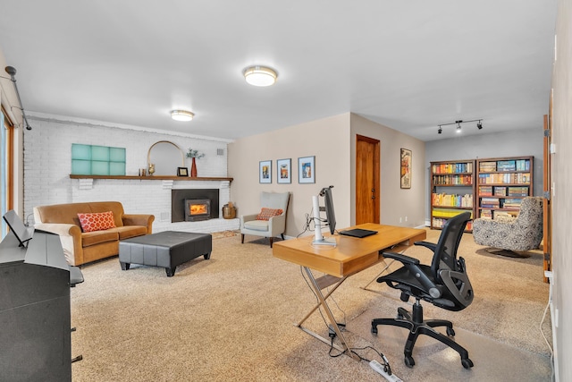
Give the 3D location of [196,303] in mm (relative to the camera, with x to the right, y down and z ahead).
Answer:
(-854, 1070, 2566)

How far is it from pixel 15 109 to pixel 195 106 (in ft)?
7.95

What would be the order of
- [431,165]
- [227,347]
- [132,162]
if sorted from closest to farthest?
1. [227,347]
2. [132,162]
3. [431,165]

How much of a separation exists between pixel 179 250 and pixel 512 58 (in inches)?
164

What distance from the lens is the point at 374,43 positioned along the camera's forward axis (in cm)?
236

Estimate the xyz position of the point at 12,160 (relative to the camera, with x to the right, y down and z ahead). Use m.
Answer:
(-3.91, -0.44, 3.87)

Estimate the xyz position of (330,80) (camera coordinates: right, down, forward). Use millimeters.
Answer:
(522, -1298, 3188)

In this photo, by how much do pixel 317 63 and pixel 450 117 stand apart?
129 inches

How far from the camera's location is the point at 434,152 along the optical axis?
6918 mm

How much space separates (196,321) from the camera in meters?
2.24

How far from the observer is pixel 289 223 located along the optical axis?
5.55 meters

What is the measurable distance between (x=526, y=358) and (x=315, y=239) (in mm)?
1561

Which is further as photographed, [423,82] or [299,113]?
[299,113]

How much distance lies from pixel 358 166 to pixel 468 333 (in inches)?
129

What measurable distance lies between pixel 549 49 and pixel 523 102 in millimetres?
1849

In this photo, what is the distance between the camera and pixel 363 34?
2223 mm

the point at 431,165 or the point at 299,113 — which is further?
the point at 431,165

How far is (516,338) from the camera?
1986 mm

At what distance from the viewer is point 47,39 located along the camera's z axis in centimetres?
228

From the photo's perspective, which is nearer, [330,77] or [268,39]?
[268,39]

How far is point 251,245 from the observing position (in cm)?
501

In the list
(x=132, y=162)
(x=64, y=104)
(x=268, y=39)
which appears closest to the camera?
(x=268, y=39)

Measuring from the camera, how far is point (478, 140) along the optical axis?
6.23 m
